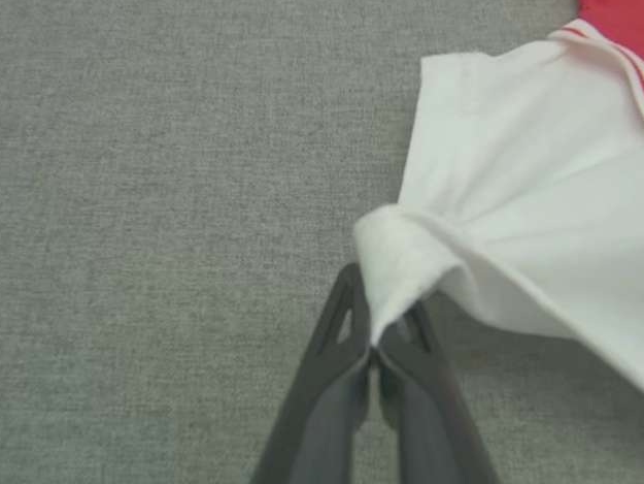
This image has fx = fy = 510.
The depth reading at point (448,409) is 0.069 m.
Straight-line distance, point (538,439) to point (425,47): 0.133 m.
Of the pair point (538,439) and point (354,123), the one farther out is point (354,123).
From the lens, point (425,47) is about 0.178 m away.
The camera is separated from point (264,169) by 0.158 m.
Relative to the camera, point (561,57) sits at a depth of 0.157 m.
